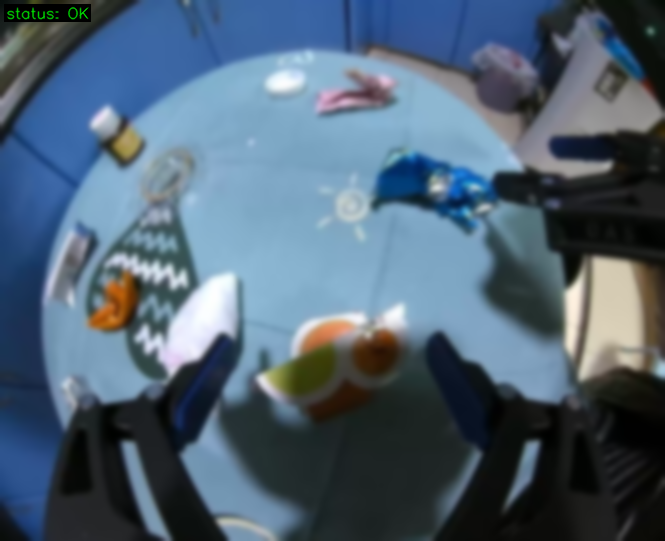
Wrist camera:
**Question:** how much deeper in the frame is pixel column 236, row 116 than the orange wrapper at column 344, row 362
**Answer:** 4.1 in

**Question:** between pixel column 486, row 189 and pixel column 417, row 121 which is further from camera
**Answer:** Pixel column 417, row 121

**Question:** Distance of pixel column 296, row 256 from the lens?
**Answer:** 6.7 in

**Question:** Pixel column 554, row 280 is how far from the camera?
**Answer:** 5.9 in

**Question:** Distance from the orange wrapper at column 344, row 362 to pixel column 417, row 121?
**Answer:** 7.9 in

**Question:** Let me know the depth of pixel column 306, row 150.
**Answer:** 7.7 in

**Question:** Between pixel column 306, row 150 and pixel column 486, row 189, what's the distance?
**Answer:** 5.4 in

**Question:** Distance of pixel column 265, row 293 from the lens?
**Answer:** 6.5 in

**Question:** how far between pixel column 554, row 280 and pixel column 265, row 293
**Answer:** 8.3 in

